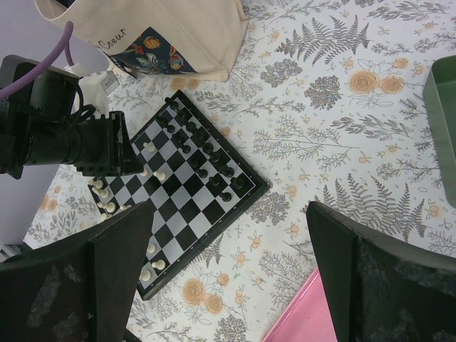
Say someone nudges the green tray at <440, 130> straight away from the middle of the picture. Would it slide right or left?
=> right
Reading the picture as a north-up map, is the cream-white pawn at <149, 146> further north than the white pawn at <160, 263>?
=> yes
